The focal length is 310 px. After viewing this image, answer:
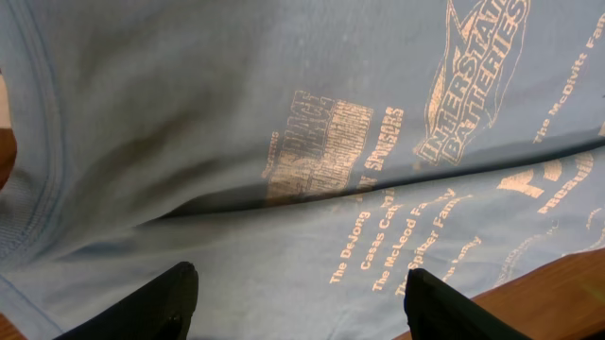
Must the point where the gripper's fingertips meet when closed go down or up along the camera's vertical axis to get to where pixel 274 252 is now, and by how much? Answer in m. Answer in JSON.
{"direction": "down", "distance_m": 0.025}

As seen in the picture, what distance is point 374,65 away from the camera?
6.92 inches

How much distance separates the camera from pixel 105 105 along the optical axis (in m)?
0.156

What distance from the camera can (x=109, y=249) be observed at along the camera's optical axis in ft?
0.632

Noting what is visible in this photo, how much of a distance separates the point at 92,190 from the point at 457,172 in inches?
9.36

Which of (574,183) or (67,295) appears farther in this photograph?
(574,183)

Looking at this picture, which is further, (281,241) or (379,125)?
(281,241)

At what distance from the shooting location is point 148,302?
67 mm

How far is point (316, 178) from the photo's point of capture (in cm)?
20.0

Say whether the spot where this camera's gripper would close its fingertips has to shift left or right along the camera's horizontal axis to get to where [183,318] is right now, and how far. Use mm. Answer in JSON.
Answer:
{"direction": "left", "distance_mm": 33}

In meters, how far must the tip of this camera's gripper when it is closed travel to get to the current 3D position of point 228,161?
0.106

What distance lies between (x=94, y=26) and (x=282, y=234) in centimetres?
15.7

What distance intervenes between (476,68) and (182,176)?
0.627ft

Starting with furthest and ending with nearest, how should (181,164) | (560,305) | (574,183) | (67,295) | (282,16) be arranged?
(560,305), (574,183), (67,295), (181,164), (282,16)

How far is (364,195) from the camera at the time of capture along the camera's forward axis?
21.4 cm

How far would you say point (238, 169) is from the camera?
187 mm

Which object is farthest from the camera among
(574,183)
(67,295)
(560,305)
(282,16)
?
(560,305)

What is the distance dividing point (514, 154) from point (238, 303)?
23.6 centimetres

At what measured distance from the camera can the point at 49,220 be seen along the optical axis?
17.7 centimetres

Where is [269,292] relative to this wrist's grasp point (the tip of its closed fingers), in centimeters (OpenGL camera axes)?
(-2.5, -6.0, -14.1)

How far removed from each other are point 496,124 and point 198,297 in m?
0.245

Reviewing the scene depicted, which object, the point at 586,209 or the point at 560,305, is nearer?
the point at 586,209

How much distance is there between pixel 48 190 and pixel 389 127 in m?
0.202

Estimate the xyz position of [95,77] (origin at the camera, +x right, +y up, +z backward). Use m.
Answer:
(-0.103, 0.046, -0.150)

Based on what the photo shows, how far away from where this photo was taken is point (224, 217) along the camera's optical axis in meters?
0.199

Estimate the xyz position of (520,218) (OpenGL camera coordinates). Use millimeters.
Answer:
(183, -40, -257)

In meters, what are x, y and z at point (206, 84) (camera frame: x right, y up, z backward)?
(-0.051, 0.046, -0.162)
